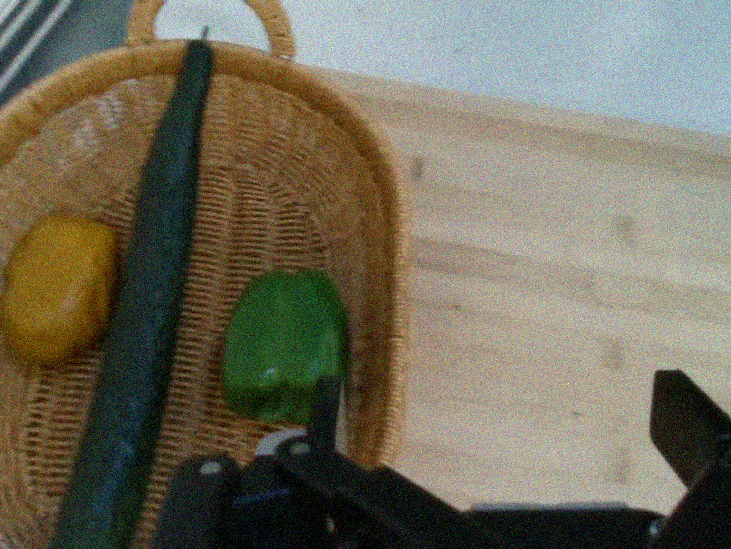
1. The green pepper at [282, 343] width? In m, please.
0.067 m.
